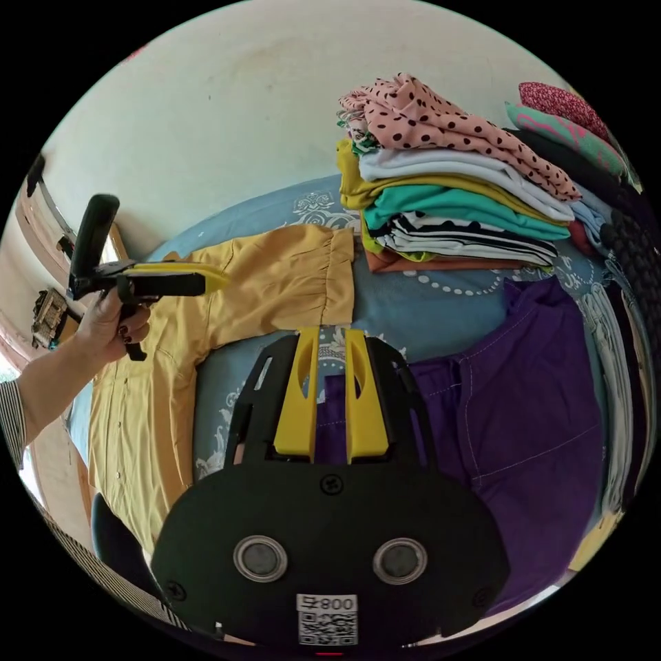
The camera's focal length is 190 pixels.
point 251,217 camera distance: 0.512 m
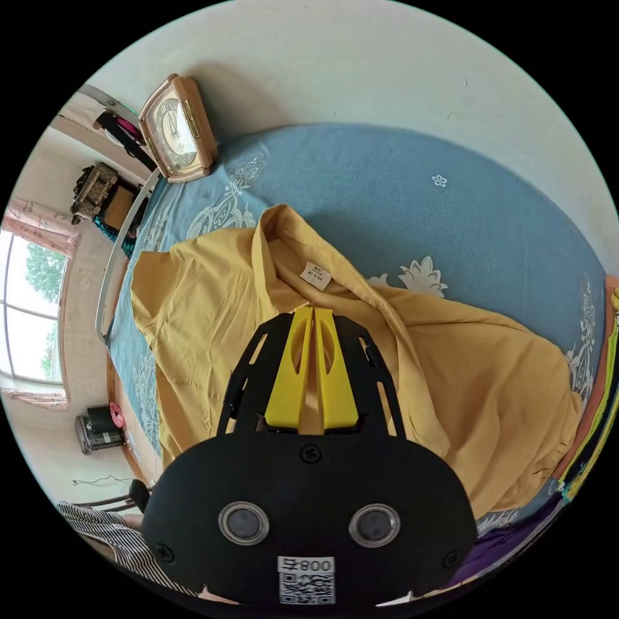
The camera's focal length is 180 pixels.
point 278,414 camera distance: 0.060 m
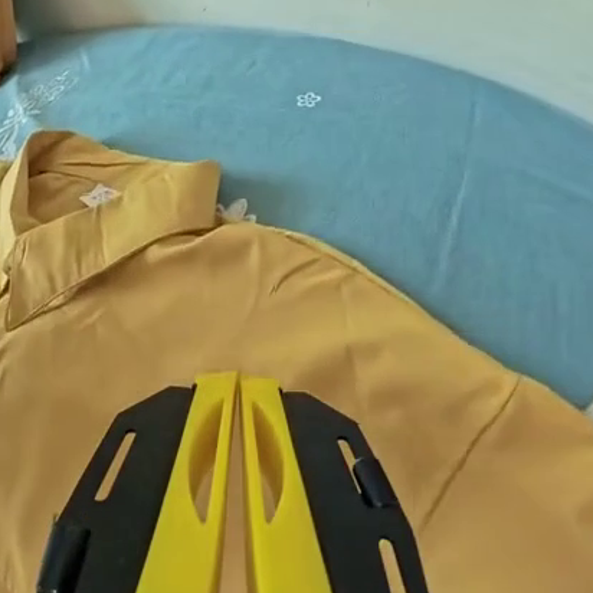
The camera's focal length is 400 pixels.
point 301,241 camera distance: 0.294 m
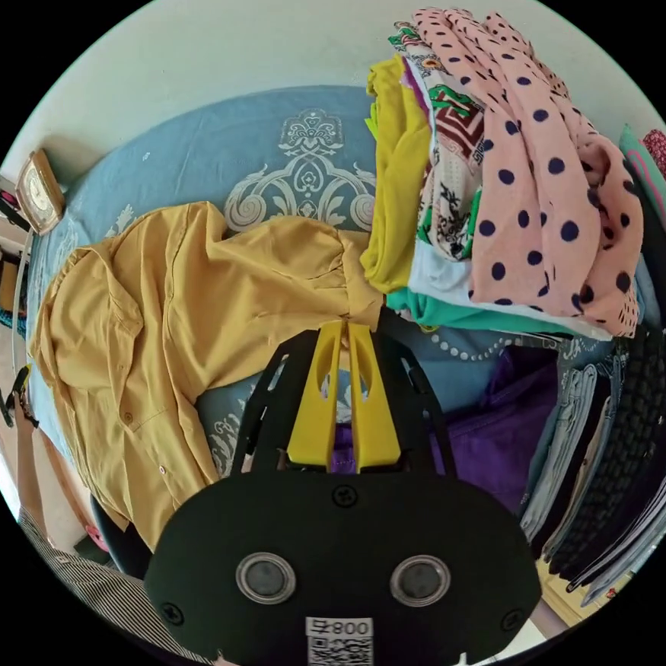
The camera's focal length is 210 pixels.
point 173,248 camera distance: 0.266 m
